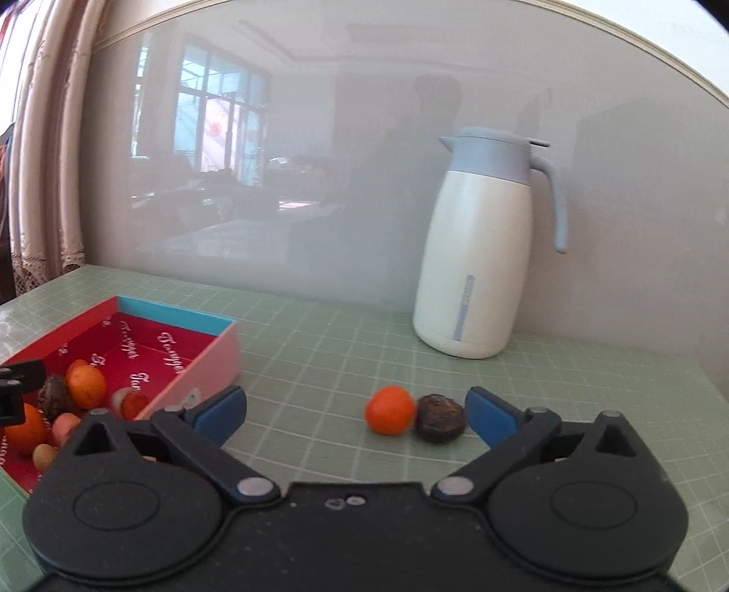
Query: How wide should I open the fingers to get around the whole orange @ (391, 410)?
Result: About 1.6 inches, judging by the image.
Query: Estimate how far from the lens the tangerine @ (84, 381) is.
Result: Roughly 8.3 inches.
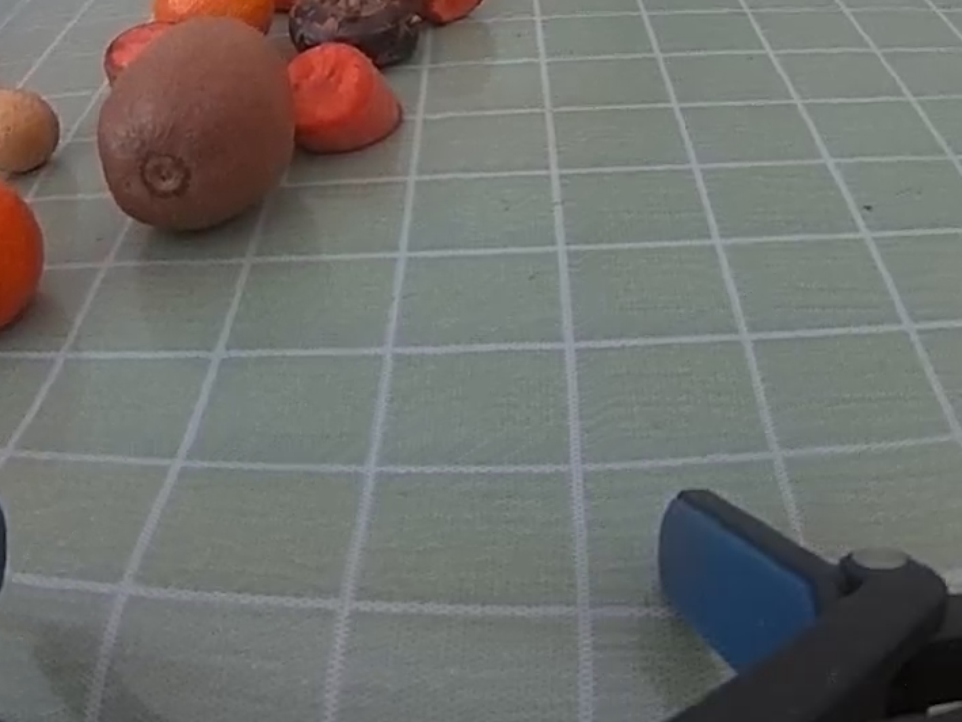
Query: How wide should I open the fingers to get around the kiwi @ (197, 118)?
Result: About 1.9 inches, judging by the image.
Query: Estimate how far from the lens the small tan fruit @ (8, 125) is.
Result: Roughly 11.0 inches.
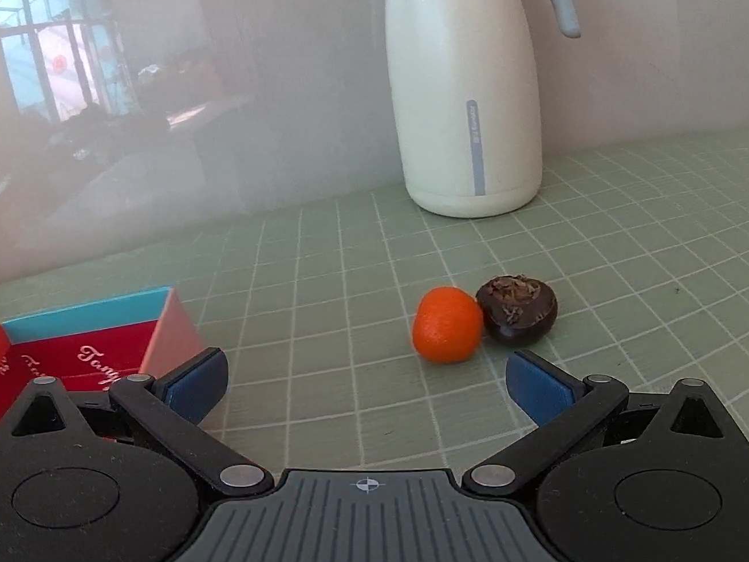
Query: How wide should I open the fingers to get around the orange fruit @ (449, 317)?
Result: About 1.4 inches, judging by the image.
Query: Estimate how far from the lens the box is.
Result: Roughly 9.7 inches.
